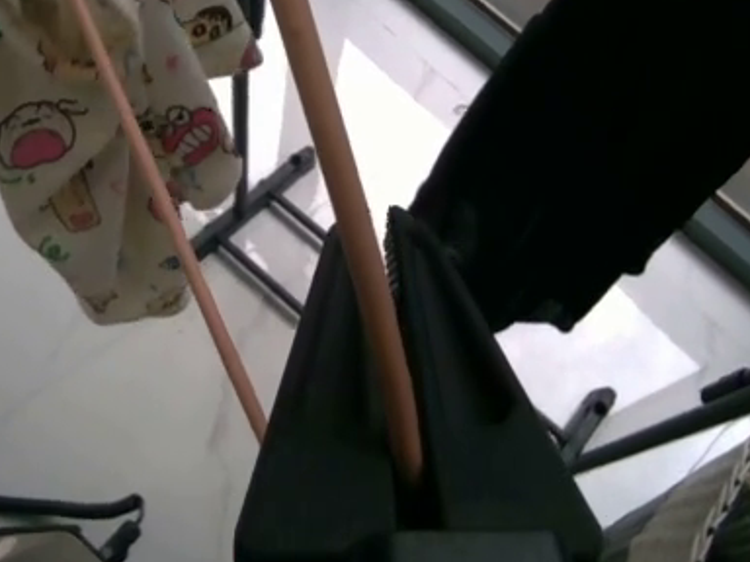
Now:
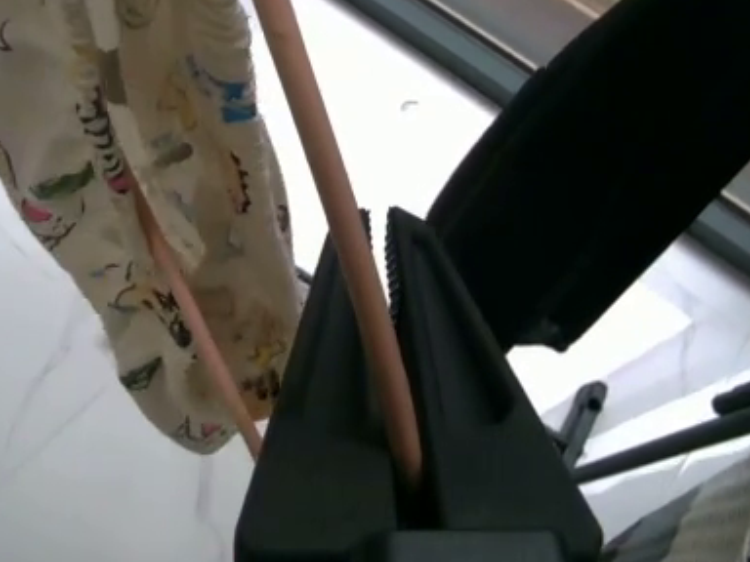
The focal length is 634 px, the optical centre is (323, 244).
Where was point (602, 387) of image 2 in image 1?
[611, 394]
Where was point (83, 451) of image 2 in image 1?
[116, 377]
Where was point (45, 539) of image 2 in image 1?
[73, 448]
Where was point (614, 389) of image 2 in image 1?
[623, 399]
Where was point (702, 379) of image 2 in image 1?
hidden
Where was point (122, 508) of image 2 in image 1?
[144, 432]
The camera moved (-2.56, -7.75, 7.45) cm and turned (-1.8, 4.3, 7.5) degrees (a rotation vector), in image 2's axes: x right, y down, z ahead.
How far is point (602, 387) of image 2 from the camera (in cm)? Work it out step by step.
Same point in image 1: (611, 394)
Lens distortion: small
Corrected for the turn = (611, 394) rotated by (1.8, -4.3, -7.5) degrees = (569, 335)
Shift in y = 335 - 387 = -52 px
Pixels from centre = 335 - 244 = 91 px
Depth = (focal length * move down - pixels from centre * move ahead) / shift = (634 * (-7.75) - 91 * 7.45) / (-52) = (-4913.5 - 677.95) / (-52) = -5591.45 / (-52) = 107.5 cm
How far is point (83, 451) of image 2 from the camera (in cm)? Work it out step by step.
Same point in image 1: (116, 377)
Lens distortion: small
Corrected for the turn = (116, 377) rotated by (1.8, -4.3, -7.5) degrees = (82, 389)
Shift in y = 389 - 451 = -62 px
Pixels from centre = 389 - 244 = 145 px
Depth = (focal length * move down - pixels from centre * move ahead) / shift = (634 * (-7.75) - 145 * 7.45) / (-62) = (-4913.5 - 1080.25) / (-62) = -5993.75 / (-62) = 96.7 cm
